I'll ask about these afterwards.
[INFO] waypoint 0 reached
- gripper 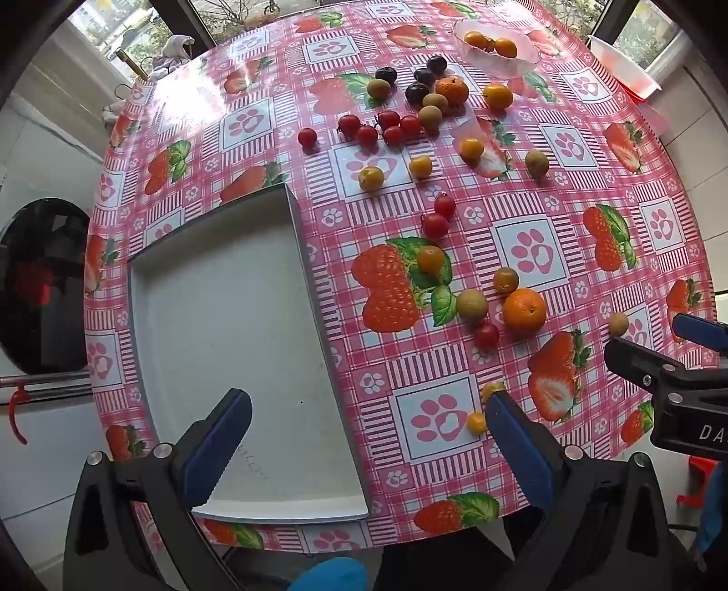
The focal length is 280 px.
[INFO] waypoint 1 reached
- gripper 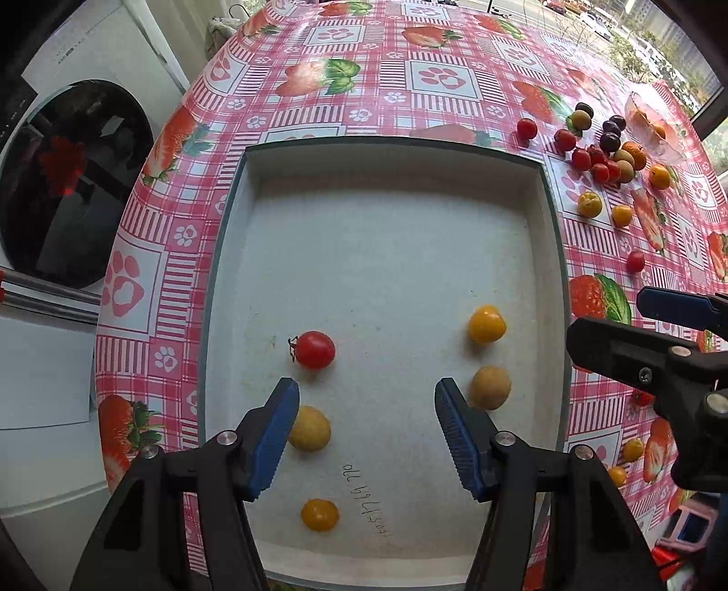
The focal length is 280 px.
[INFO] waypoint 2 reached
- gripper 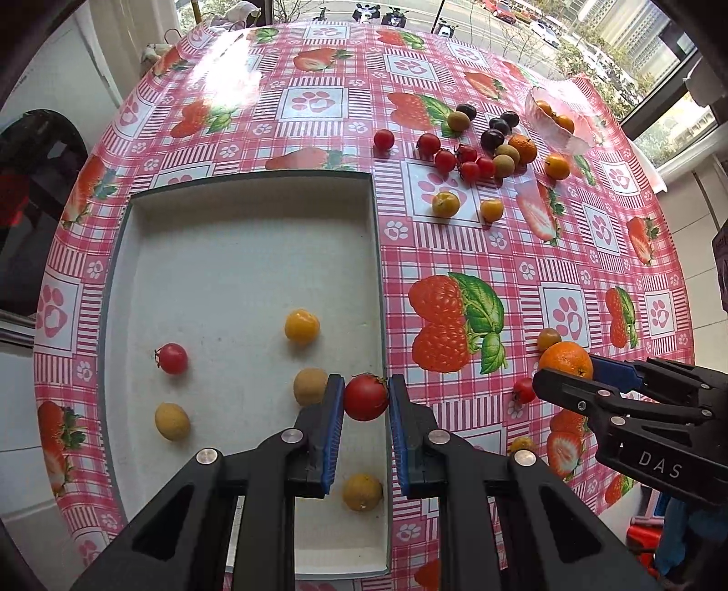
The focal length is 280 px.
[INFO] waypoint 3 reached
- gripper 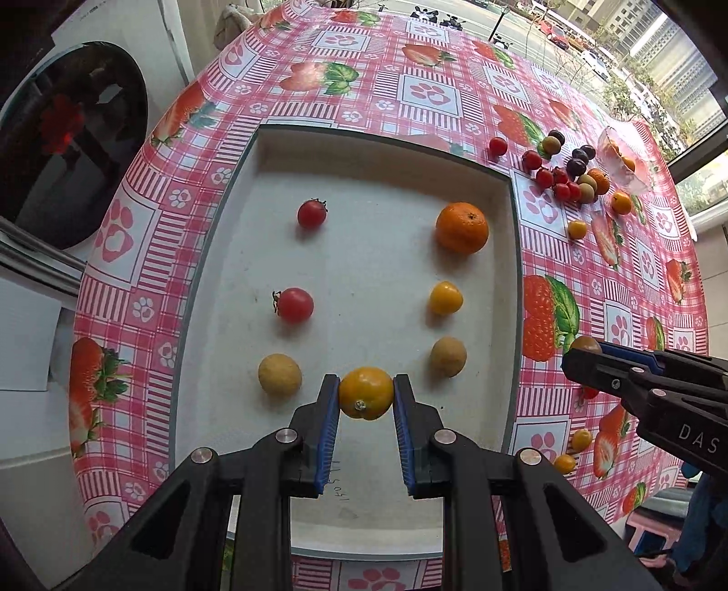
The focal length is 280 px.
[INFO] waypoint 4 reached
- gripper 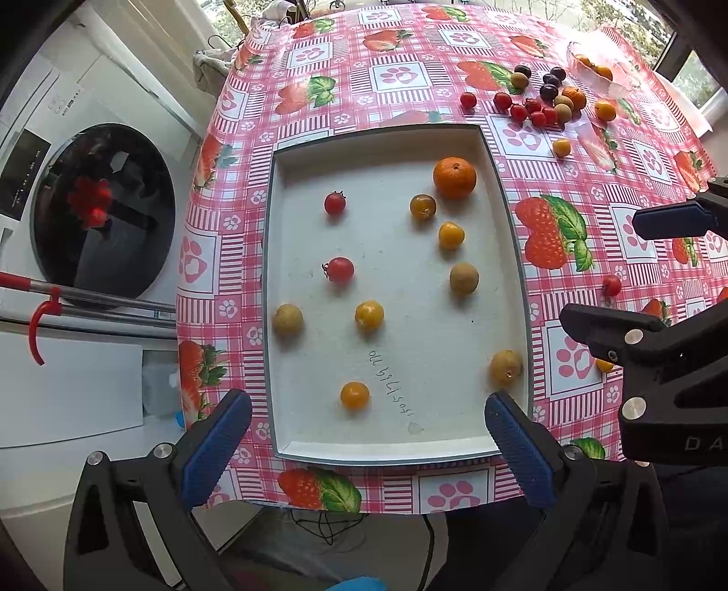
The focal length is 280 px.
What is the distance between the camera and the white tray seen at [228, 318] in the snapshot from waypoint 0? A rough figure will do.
About 242 millimetres

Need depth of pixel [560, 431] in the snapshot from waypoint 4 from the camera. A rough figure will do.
About 199 millimetres

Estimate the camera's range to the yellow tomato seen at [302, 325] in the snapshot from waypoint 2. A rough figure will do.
About 172 millimetres

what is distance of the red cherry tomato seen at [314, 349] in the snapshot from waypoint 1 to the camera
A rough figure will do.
About 147 millimetres

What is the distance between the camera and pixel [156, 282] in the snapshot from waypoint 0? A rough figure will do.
About 254 millimetres

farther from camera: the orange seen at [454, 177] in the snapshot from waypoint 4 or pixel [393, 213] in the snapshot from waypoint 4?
Pixel [393, 213] in the snapshot from waypoint 4

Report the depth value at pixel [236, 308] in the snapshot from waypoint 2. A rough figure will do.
About 187 millimetres

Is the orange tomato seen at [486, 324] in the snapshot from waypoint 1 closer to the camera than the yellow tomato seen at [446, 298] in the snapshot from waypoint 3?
Yes

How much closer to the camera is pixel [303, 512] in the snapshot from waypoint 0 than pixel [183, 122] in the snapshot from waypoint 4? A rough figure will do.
643 millimetres

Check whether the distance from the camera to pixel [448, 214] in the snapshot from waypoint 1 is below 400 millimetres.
Yes

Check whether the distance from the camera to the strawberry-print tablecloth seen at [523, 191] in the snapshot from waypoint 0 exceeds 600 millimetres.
No

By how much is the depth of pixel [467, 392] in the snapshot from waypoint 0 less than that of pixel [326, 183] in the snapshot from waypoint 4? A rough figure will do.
38 millimetres

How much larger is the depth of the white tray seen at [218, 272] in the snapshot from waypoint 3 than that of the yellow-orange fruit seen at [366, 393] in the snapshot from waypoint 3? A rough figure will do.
About 69 millimetres

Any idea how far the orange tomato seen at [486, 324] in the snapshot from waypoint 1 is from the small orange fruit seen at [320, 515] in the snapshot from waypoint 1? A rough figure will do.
About 148 millimetres

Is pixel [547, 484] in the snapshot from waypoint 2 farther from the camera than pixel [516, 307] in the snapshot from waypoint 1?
No

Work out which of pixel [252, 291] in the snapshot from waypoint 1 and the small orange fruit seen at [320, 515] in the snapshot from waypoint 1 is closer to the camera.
The small orange fruit seen at [320, 515] in the snapshot from waypoint 1

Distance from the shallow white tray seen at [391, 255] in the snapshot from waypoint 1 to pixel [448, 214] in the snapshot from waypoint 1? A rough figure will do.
About 50 millimetres

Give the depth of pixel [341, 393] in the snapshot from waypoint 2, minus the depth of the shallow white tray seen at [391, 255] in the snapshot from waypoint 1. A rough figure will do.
-66 millimetres

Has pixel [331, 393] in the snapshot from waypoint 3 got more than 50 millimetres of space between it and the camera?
Yes

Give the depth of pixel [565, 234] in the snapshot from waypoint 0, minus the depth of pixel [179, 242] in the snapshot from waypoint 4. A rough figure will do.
-493 millimetres

